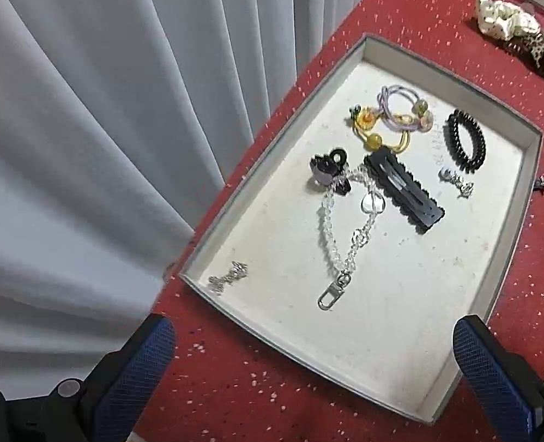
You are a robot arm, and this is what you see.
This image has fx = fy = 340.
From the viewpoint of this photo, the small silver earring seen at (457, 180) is 0.265 m away.
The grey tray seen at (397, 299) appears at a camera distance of 0.242 m.
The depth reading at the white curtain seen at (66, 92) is 0.269 m.
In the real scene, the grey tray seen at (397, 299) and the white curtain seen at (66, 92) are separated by 0.356 m, point to point.
